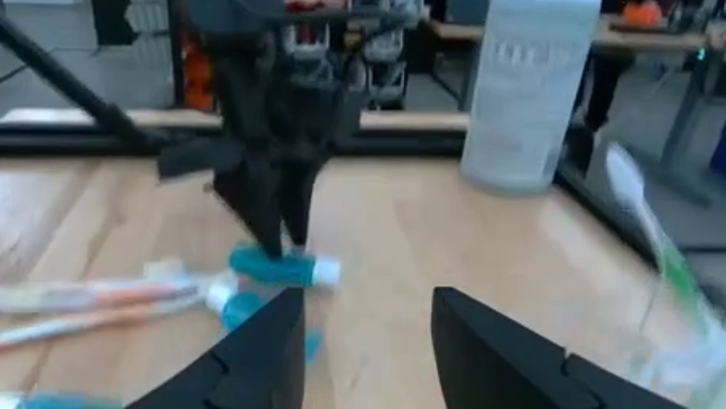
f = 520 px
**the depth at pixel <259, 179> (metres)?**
0.356 m

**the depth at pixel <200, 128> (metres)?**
0.657 m

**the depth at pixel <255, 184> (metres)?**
0.359 m

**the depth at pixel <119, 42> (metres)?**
3.806 m

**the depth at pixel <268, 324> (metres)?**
0.083 m

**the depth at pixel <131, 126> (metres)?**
0.599 m

